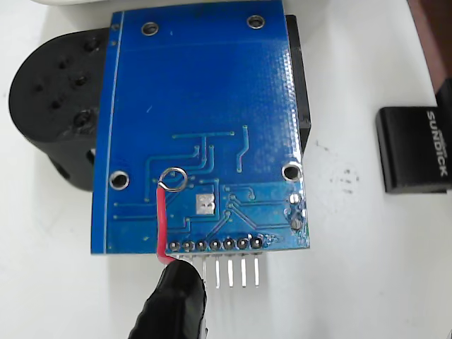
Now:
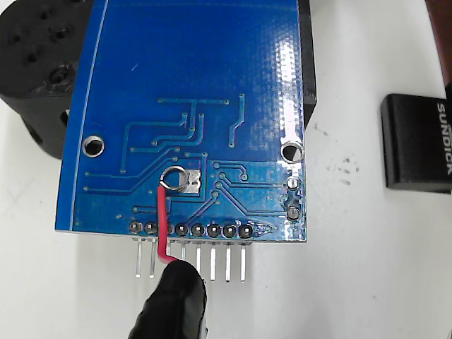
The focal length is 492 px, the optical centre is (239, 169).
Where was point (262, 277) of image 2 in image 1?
[277, 283]
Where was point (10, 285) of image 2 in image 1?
[49, 307]
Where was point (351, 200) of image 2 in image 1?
[353, 208]
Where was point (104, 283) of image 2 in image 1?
[135, 299]
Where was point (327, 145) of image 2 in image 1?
[328, 160]
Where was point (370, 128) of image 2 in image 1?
[367, 140]
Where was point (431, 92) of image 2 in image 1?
[422, 102]
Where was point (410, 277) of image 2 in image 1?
[413, 273]
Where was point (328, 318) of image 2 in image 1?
[339, 316]
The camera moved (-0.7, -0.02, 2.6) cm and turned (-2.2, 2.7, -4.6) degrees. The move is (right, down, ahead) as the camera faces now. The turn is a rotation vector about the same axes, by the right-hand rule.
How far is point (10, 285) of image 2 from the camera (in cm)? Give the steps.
Same point in image 1: (49, 307)
Lens distortion: too large to triangulate
Estimated depth: about 21.4 cm
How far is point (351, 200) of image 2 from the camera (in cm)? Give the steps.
Same point in image 1: (353, 208)
Lens distortion: small
With the camera's turn undone = (353, 208) rotated by (2.2, -2.7, 4.6) degrees = (326, 197)
Parallax in x = 326 - 351 = -25 px
Pixels from centre = 326 - 239 = 87 px
Depth = (focal length * move right - pixels from centre * move ahead) / parallax = (492 * (-0.7) - 87 * 2.6) / (-25) = (-344.4 - 226.2) / (-25) = -570.6 / (-25) = 22.8 cm
